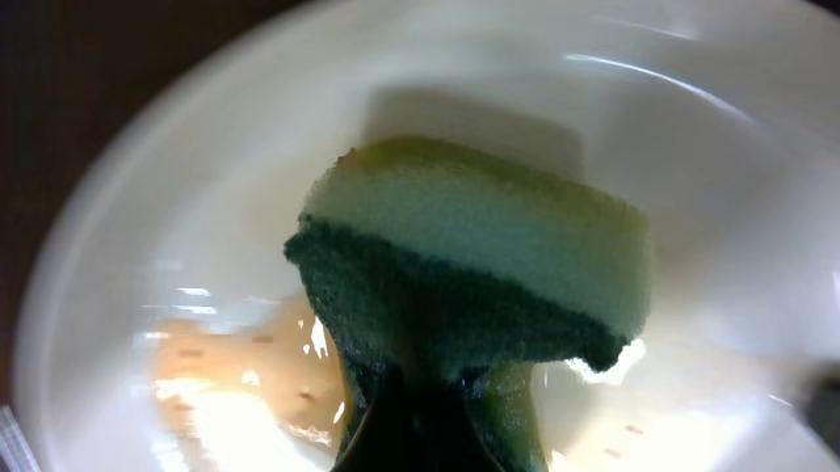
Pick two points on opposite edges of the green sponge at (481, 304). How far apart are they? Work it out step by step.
Real size ≈ 8.0 cm
Opposite edges: (296, 236), (617, 354)
Size in pixels = sqrt((617 - 296)^2 + (354 - 236)^2) = 342 px
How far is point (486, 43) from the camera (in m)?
0.078
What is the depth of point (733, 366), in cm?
10.8
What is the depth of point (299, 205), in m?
0.089
